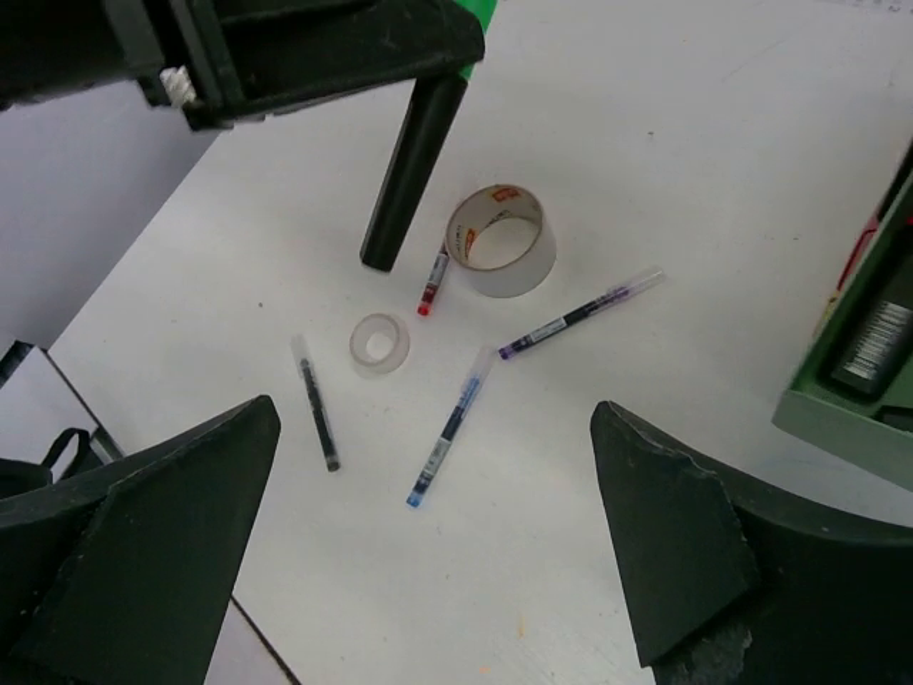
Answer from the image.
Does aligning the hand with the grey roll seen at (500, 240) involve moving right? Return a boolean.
true
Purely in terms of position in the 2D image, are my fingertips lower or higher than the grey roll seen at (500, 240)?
The fingertips are lower in the 2D image.
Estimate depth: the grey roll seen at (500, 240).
I'd estimate 19.7 inches.
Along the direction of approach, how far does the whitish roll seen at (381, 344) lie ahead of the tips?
Around 9.5 inches to go.
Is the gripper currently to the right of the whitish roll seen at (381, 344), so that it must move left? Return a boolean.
true
